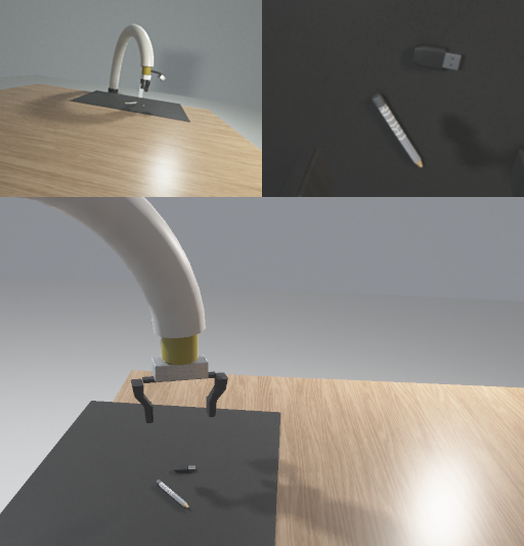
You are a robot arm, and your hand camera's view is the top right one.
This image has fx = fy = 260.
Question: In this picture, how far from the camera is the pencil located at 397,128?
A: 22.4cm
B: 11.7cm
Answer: A

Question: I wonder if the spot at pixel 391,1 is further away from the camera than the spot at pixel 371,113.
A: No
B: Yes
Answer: A

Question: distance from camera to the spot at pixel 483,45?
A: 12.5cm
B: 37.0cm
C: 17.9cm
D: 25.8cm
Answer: C

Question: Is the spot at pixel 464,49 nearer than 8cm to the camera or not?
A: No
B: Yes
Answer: A

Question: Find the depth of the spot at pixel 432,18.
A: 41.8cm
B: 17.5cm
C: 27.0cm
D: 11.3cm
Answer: B

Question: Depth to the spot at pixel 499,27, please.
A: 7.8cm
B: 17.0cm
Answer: B

